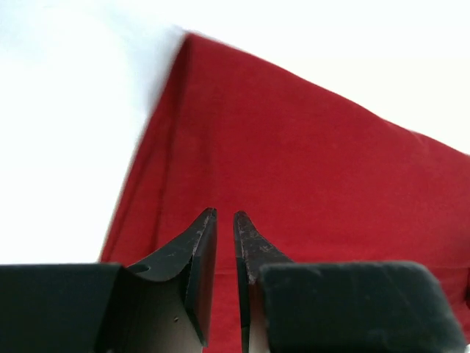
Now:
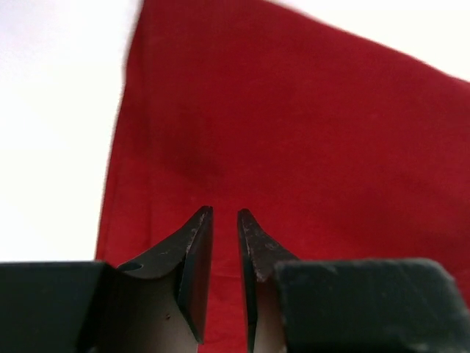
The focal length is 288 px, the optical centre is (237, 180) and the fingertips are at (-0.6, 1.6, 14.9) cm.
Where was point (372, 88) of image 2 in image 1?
[335, 126]
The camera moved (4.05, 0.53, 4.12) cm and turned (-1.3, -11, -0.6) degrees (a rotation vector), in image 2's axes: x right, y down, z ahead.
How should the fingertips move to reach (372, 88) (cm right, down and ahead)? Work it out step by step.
Match in image 1: (335, 126)
Lens distortion: small
Without the rotation = (335, 126) rotated by (1.3, 11, 0.6) degrees = (403, 115)
Disparity in x = 403 − 372 = 31 px
Pixels from centre = 403 − 237 = 166 px
Depth = (focal length × move right − pixels from centre × move ahead) ÷ disparity = (288 × 4.05 − 166 × 4.12) ÷ 31 = (1166.4 − 683.92) ÷ 31 = 482.48 ÷ 31 = 15.6 cm
Right of the camera ≈ 7.5 cm
Down from the camera ≈ -5.1 cm
Offset = (right, down, depth) − fingertips = (7.5, -5.1, 15.6) − (-0.6, 1.6, 14.9) = (8.1, -6.7, 0.7) cm
Between the fingers? no
